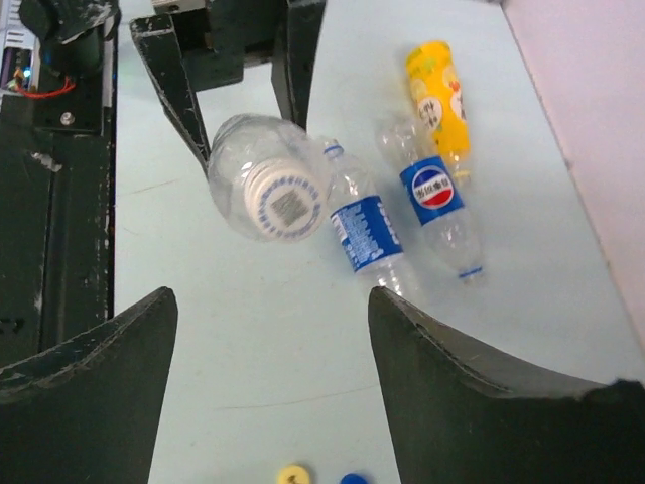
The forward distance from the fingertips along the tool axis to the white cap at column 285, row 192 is four centimetres.
